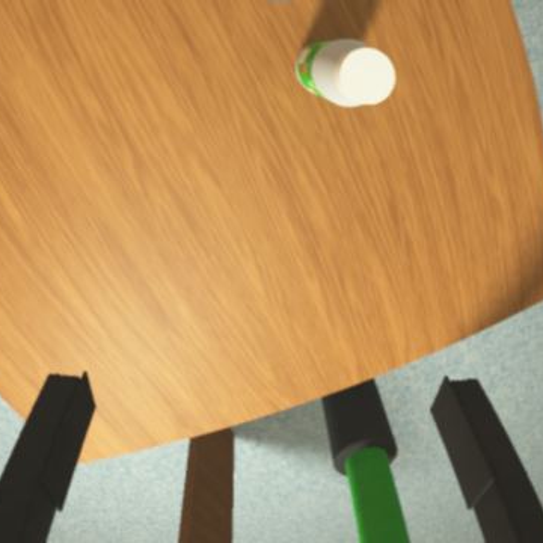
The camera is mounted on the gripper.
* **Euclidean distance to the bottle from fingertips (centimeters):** 17.5
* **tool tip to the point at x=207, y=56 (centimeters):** 29.3
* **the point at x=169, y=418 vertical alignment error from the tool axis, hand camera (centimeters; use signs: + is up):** -33.9
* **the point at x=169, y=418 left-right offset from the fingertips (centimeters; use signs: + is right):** -8.3
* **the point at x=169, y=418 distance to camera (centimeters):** 50.0
